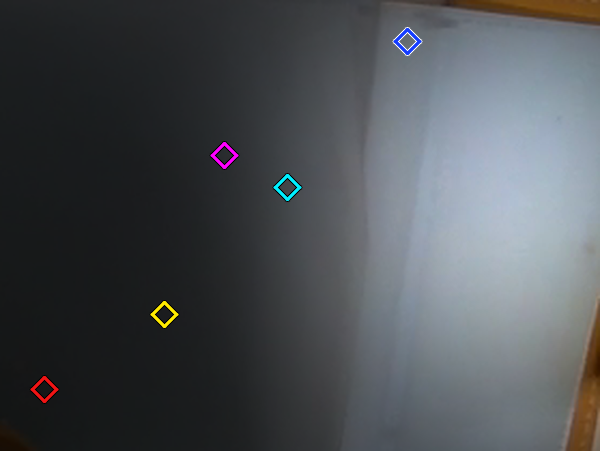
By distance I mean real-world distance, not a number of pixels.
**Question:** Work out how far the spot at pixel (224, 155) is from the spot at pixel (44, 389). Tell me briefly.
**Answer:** Straight line: 1.2 inches.

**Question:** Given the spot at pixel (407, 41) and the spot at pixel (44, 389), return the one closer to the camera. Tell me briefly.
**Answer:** Closer: the spot at pixel (44, 389)

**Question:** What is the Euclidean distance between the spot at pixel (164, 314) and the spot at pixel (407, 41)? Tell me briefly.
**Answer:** Roughly 1.8 inches in a straight line.

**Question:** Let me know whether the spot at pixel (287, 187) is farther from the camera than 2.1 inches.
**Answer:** Yes.

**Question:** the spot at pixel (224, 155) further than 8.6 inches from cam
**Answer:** No.

